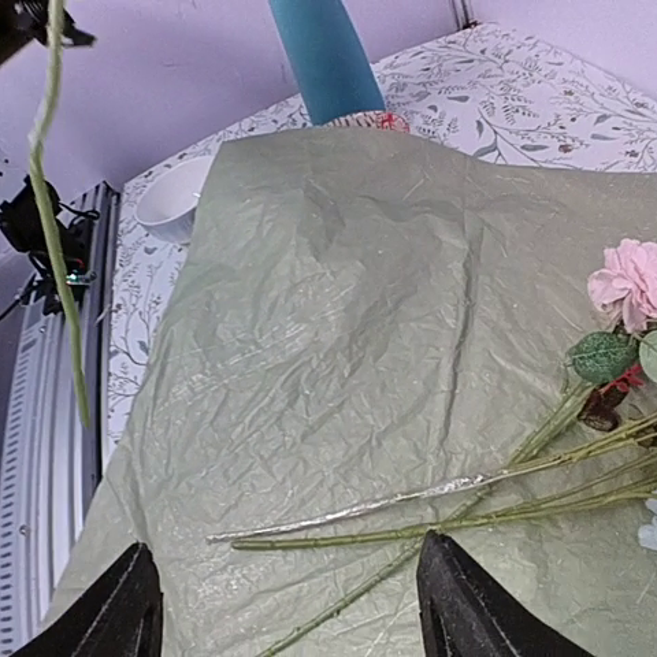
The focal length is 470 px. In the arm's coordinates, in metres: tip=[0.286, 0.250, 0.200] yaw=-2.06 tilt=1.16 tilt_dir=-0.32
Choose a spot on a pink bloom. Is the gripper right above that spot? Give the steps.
Pink bloom: pixel (638, 281)
Spot straight below the gripper: (409, 608)
Error right in the image ~ 0.182 m
Error up in the image ~ 0.144 m
Image right, in the arm's axes = (cos(yaw), sin(yaw)) = (cos(-2.06), sin(-2.06)) = (-0.470, -0.883)
Image up, in the arm's axes = (-sin(yaw), cos(yaw)) = (0.883, -0.470)
Move = error right * image right + error up * image up = 0.182 * (-0.470, -0.883) + 0.144 * (0.883, -0.470) = (0.042, -0.228) m
Target = tip + move = (0.286, 0.250) + (0.042, -0.228) = (0.328, 0.022) m
Distance to move = sqrt(0.042**2 + (-0.228)**2) = 0.232 m
Lined up (within 0.02 m)? 0.232 >= 0.02, so no
